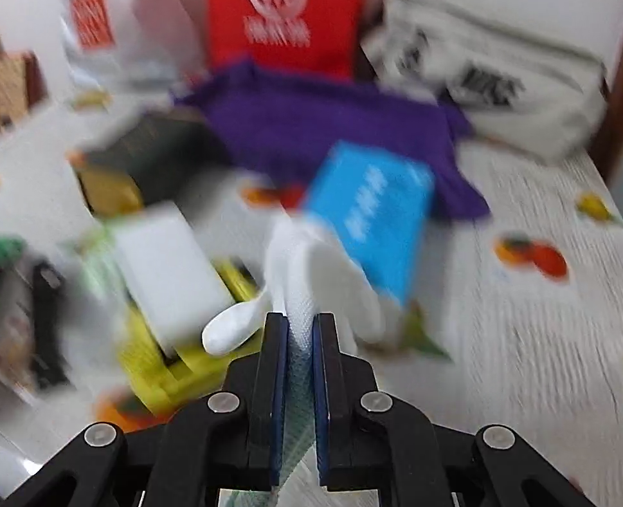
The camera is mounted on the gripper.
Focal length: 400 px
Query: From the camera, how far is the point at (359, 417)? (Unit: inches)
Result: 2.9 inches.
Query: From the camera, how far is the point at (412, 261)? (Unit: inches)
Result: 9.9 inches.
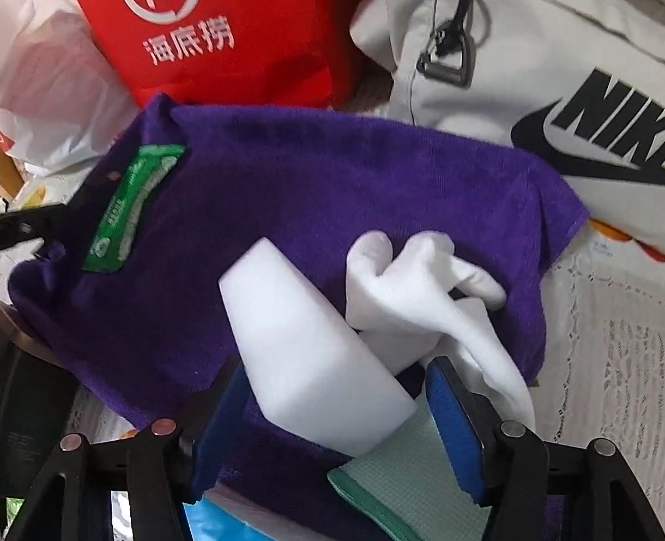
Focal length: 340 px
Query: From the camera, how far is the point at (376, 7)? (Unit: inches)
Result: 6.9 inches.
Query: From the camera, how far is the point at (254, 241)? (Unit: inches)
Result: 7.9 inches.
